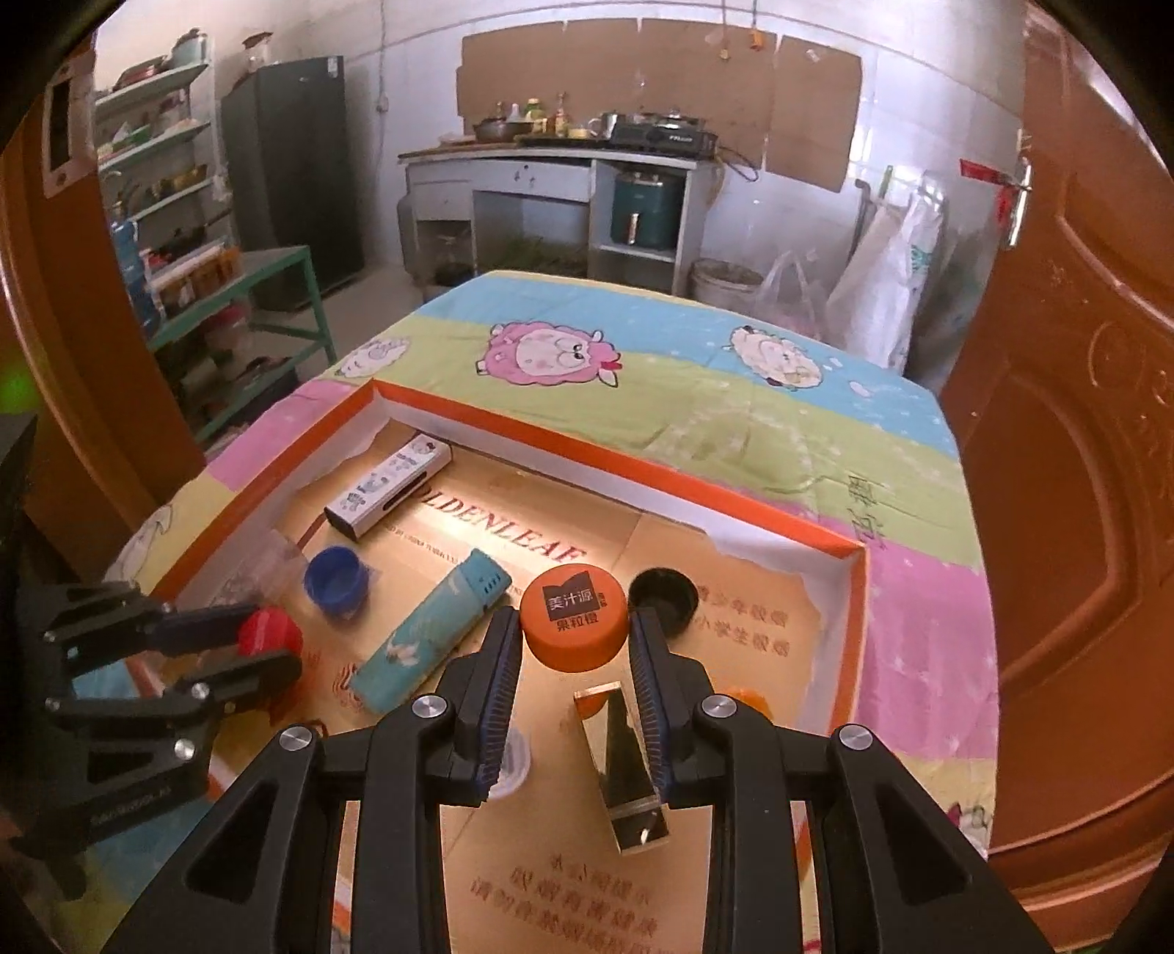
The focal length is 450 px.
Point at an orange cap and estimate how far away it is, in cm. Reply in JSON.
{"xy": [574, 622], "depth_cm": 11.6}
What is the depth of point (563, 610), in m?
0.12
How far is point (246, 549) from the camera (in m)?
0.20
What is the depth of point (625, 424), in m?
0.29
